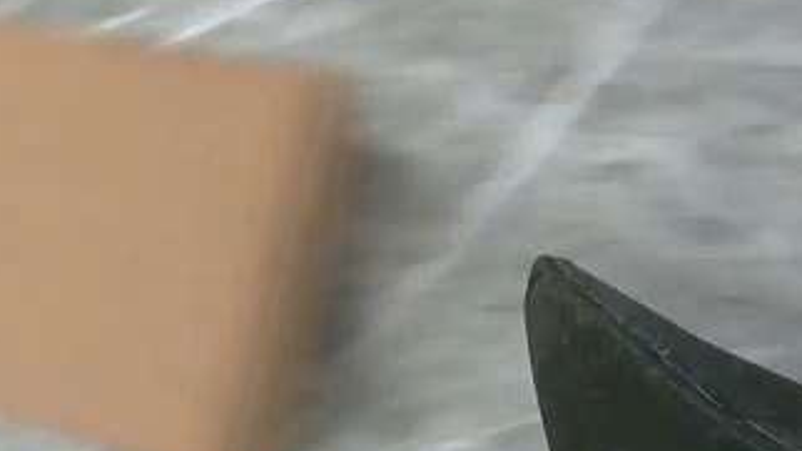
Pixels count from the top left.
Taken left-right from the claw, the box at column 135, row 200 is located 1.2in left.
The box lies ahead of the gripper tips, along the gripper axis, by 2.8in.
